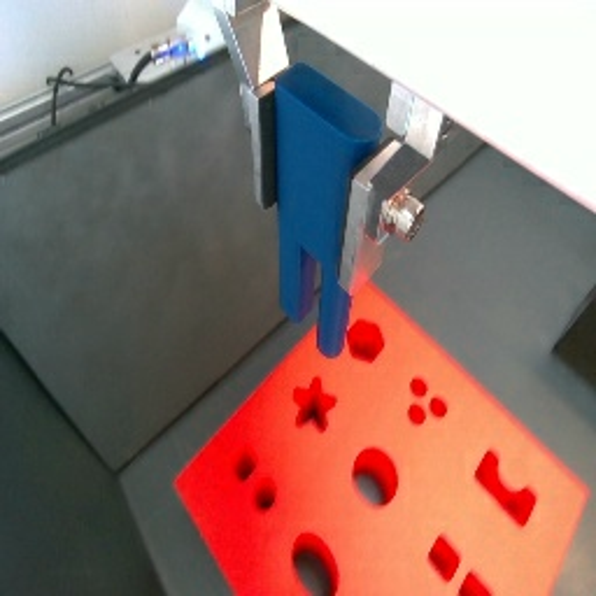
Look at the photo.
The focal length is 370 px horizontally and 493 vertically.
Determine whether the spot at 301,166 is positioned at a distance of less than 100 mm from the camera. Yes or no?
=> No
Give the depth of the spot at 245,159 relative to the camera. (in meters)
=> 0.37 m
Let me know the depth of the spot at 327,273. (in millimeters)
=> 156 mm
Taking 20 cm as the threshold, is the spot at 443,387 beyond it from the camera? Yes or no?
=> Yes
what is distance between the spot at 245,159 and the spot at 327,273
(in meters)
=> 0.25 m
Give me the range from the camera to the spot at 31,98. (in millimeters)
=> 650 mm
